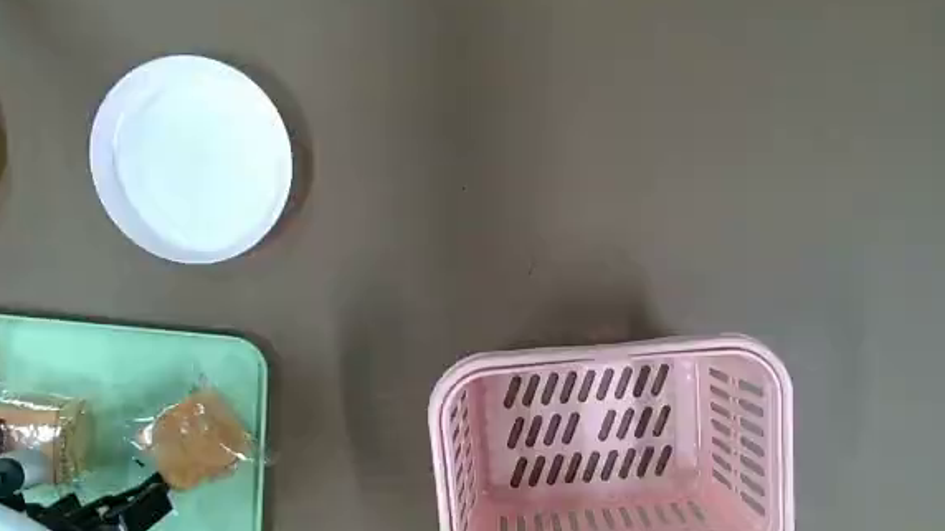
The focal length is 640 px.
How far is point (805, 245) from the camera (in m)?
0.61
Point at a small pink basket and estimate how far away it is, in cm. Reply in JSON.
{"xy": [605, 465], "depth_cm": 64.4}
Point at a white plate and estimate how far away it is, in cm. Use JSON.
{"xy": [190, 151], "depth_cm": 59.2}
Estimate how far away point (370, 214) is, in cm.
60.6
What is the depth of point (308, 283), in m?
0.61
